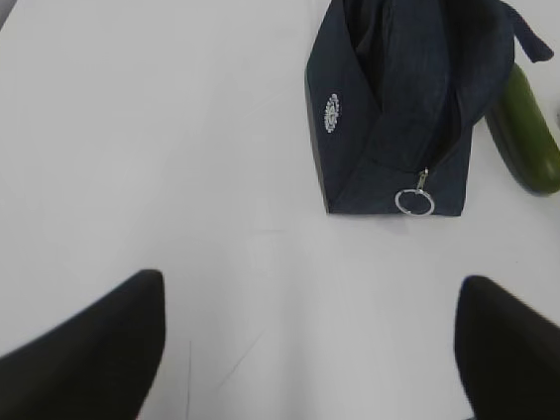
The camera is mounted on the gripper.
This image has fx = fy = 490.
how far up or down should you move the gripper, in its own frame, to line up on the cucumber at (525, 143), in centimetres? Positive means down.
+3.7
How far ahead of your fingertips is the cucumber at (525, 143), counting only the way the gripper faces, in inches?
9.6
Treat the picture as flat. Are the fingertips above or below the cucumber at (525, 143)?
below
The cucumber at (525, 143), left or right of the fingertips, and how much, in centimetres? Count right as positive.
+16.0
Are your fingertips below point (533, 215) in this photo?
yes
